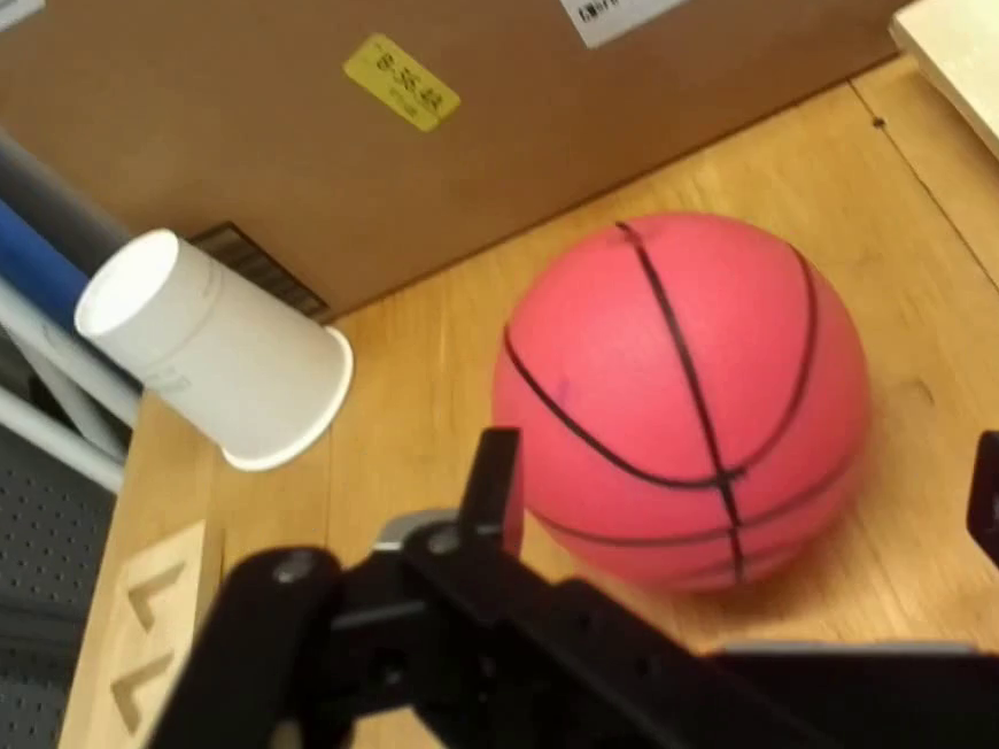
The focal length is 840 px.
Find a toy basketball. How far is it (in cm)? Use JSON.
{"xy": [682, 373], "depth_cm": 20.9}
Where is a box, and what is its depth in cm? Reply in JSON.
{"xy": [361, 90], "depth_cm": 37.6}
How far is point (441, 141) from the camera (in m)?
0.403
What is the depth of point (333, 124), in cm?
38.8
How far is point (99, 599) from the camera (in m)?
0.435
